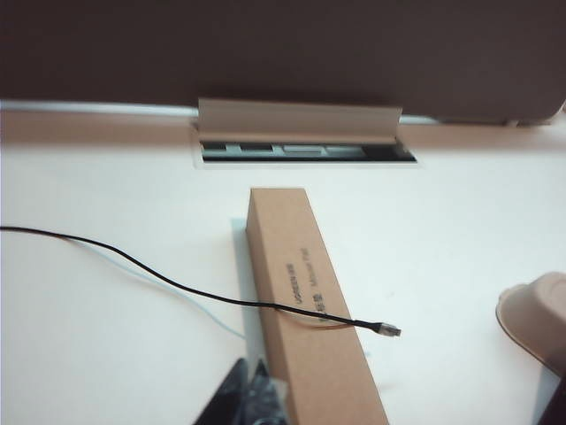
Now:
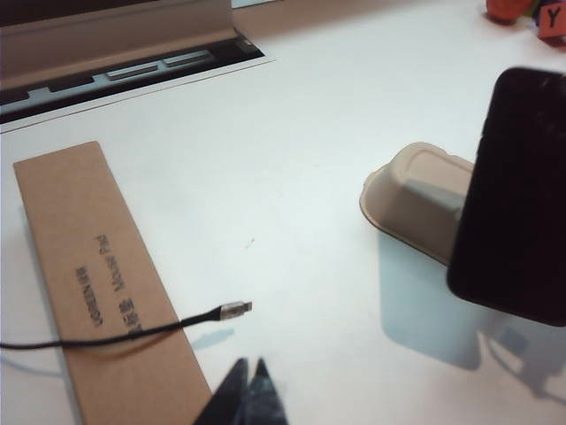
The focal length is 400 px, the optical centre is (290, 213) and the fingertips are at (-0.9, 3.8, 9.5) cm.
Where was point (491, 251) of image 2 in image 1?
out of view
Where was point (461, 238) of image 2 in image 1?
out of view
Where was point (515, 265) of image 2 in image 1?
out of view
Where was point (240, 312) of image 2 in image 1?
[392, 333]
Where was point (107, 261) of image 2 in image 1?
[307, 266]
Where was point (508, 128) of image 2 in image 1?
out of view
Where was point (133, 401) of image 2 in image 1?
[319, 359]
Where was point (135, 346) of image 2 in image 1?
[322, 325]
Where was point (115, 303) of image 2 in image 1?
[310, 293]
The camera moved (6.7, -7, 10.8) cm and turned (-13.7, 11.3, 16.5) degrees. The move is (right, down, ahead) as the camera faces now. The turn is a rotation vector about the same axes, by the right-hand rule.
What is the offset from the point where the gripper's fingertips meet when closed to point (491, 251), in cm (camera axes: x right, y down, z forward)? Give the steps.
Same point in image 1: out of view, so can't triangulate
Depth ≈ 26.6 cm
Right of the camera ≈ 13.2 cm
Down from the camera ≈ 2.5 cm
From the fingertips = (right, down, depth) - fingertips = (13.2, 2.5, 26.6) - (-0.9, 3.8, 9.5) = (14.1, -1.3, 17.1) cm
Between the fingers? no
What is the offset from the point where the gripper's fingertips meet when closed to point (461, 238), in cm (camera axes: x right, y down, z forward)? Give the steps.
Same point in image 1: out of view, so can't triangulate
Depth ≈ 27.2 cm
Right of the camera = (x - centre x) · depth / focal length = (461 - 290) · 27.2 / 400 = 11.6 cm
Down from the camera = (y - centre y) · depth / focal length = (238 - 213) · 27.2 / 400 = 1.7 cm
From the fingertips = (right, down, depth) - fingertips = (11.6, 1.7, 27.2) - (-0.9, 3.8, 9.5) = (12.5, -2.1, 17.7) cm
Between the fingers? no
